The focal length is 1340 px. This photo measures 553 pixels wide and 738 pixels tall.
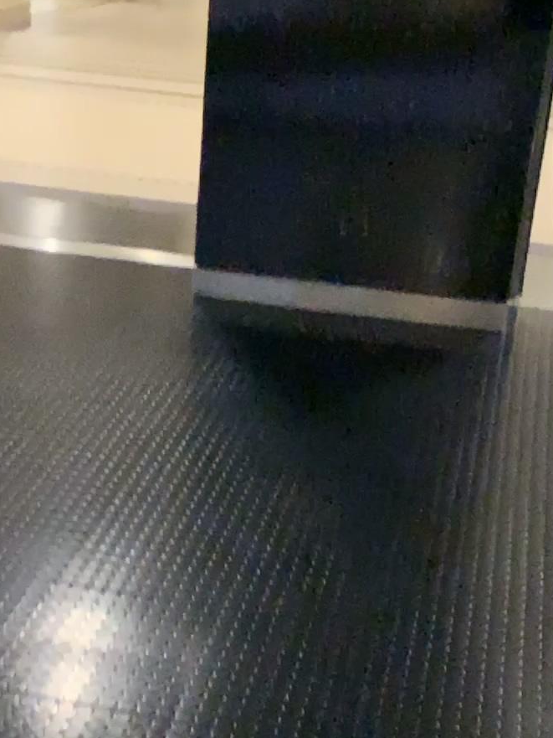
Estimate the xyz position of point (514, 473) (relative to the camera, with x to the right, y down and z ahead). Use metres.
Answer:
(0.59, 0.26, 3.32)

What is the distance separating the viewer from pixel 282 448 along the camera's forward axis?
11.1 feet

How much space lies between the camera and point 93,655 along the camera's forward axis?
2479mm

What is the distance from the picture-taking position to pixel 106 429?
3.40m

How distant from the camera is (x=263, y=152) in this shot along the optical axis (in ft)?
13.9

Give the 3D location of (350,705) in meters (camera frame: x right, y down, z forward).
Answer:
(0.14, 0.61, 2.40)

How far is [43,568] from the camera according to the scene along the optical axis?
2.75m

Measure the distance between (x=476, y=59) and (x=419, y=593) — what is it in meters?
1.93

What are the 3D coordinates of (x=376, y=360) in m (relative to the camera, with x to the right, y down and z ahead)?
(0.30, -0.02, 4.00)

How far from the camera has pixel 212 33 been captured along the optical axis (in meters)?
4.13

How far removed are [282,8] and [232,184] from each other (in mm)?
566

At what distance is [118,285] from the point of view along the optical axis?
444 cm

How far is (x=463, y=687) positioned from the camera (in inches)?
97.7

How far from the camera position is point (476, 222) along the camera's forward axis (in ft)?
14.1
